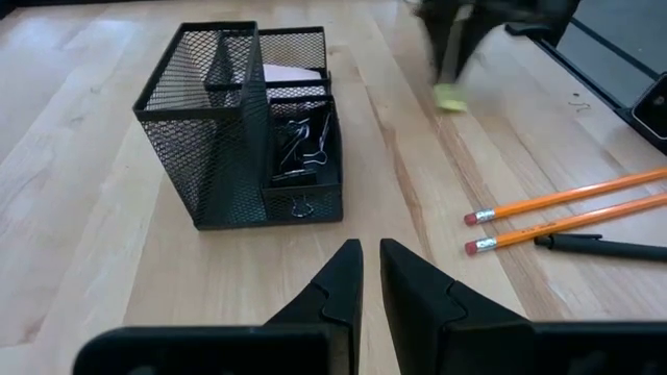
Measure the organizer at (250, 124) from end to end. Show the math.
Physical size ≈ 13.9 cm
Edge pixels: (230, 22), (243, 227)
Apparent size = √((243 - 230)² + (227 - 22)²) = 205 px
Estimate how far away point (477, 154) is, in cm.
29.1
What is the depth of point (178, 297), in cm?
20.8
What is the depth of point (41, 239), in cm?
23.6
